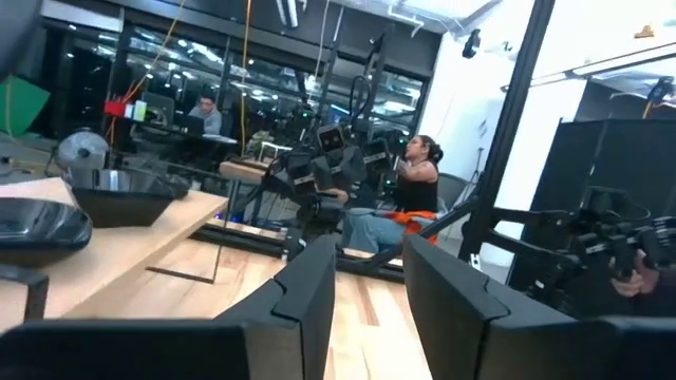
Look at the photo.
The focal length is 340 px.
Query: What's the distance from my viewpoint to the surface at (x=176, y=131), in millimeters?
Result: Relative to the camera, the surface at (x=176, y=131) sits at a depth of 3899 mm.
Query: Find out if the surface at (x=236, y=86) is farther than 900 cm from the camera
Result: no
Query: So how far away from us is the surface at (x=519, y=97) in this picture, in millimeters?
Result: The camera is separated from the surface at (x=519, y=97) by 728 mm.
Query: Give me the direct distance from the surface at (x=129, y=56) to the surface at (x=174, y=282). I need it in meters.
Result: distance from the surface at (x=129, y=56) to the surface at (x=174, y=282) is roughly 4.317 m
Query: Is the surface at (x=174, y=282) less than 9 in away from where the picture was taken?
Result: no
